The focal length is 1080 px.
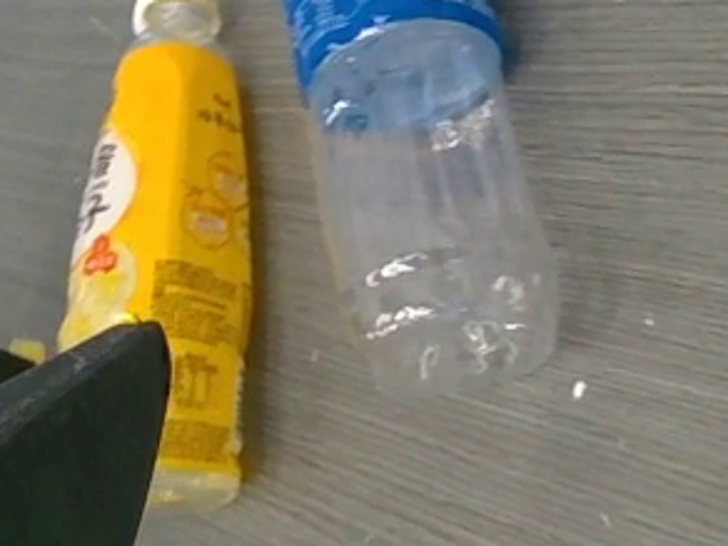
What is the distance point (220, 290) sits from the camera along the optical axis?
1.291 ft

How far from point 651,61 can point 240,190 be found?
6.74 inches

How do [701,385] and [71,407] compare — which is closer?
[71,407]

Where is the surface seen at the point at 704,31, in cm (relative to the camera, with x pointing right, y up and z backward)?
(9.9, 7.0, -30.0)

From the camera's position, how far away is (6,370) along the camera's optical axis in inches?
17.44

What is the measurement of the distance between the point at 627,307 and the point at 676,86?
0.07 m

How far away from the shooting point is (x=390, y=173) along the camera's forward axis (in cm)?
29.8

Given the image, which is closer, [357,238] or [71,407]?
[71,407]

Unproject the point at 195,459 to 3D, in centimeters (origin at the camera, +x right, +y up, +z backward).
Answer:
(-5.4, -6.2, -37.0)

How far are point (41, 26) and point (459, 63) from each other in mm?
360

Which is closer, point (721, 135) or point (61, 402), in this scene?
point (61, 402)

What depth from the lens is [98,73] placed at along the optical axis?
54.9 centimetres

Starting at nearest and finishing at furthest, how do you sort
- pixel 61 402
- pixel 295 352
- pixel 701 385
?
pixel 61 402 < pixel 701 385 < pixel 295 352

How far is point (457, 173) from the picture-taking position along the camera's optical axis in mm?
294

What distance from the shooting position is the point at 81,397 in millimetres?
126

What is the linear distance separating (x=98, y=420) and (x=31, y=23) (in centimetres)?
53.0

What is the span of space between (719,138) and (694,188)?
16 millimetres

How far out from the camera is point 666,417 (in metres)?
0.28

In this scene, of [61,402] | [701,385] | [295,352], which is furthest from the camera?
[295,352]

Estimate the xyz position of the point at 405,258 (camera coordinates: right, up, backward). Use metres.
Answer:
(0.012, 0.004, -0.283)

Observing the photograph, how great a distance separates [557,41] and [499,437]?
0.13 meters

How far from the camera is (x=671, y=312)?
290 mm

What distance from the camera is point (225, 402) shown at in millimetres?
383
